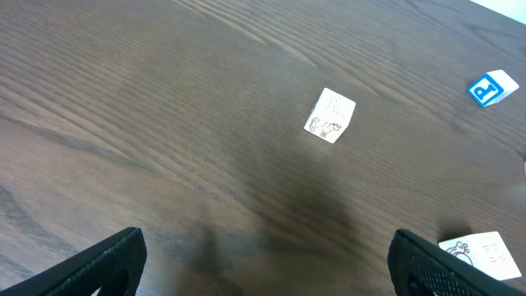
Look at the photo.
Q: If the blue-lettered block at [494, 86] were packed so it is in the same image column as the white block at [331, 114], would that mean pushing it left?
[A] yes [B] no
A: A
Q: For a vector drawn from the white block at [331, 114] to the blue-lettered block at [494, 86] in image coordinates, does its horizontal component point left or right?
[A] right [B] left
A: A
